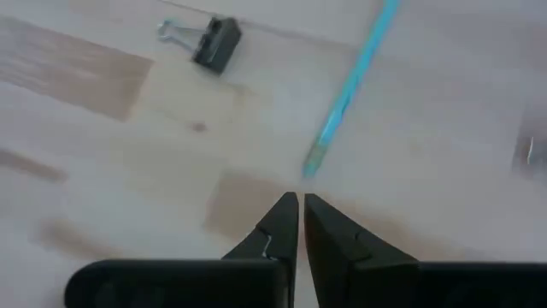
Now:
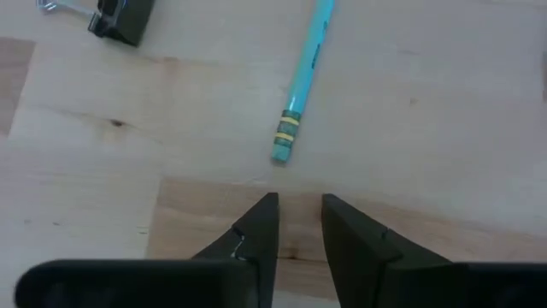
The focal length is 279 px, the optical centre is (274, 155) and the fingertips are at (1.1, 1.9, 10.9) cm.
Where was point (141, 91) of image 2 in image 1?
[219, 107]
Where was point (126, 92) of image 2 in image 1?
[209, 106]
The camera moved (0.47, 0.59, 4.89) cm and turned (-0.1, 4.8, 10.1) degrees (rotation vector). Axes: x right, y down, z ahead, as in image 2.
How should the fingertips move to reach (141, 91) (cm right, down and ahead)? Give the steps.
Same point in image 1: (219, 107)
Lens distortion: small
Corrected for the turn = (219, 107) rotated by (0.1, -4.8, -10.1) degrees = (186, 118)
Shift in x = 186 - 141 = 45 px
Pixels from centre = 186 - 274 = -88 px
Depth = (focal length × move right - pixels from centre × move ahead) / shift = (279 × 0.47 - (-88) × 4.89) / 45 = (131.13 - (-430.32)) / 45 = 561.45 / 45 = 12.5 cm
Right of the camera = (x - centre x) × depth / focal length = (141 - 274) × 12.5 / 279 = -6.0 cm
Down from the camera = (y - centre y) × depth / focal length = (91 - 155) × 12.5 / 279 = -2.9 cm
Offset = (right, down, depth) - fingertips = (-6.0, -2.9, 12.5) - (1.1, 1.9, 10.9) = (-7.1, -4.8, 1.6) cm
Would closing now pinch that exact spot? no
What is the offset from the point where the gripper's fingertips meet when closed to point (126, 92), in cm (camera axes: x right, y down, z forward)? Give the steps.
Same point in image 1: (209, 106)
Lens distortion: small
Corrected for the turn = (209, 106) rotated by (0.1, -4.8, -10.1) degrees = (176, 119)
Shift in x = 176 - 126 = 50 px
Pixels from centre = 176 - 274 = -98 px
Depth = (focal length × move right - pixels from centre × move ahead) / shift = (279 × 0.47 - (-98) × 4.89) / 50 = (131.13 - (-479.22)) / 50 = 610.35 / 50 = 12.2 cm
Right of the camera = (x - centre x) × depth / focal length = (126 - 274) × 12.2 / 279 = -6.5 cm
Down from the camera = (y - centre y) × depth / focal length = (92 - 155) × 12.2 / 279 = -2.8 cm
Offset = (right, down, depth) - fingertips = (-6.5, -2.8, 12.2) - (1.1, 1.9, 10.9) = (-7.6, -4.7, 1.3) cm
Would closing now pinch that exact spot? no
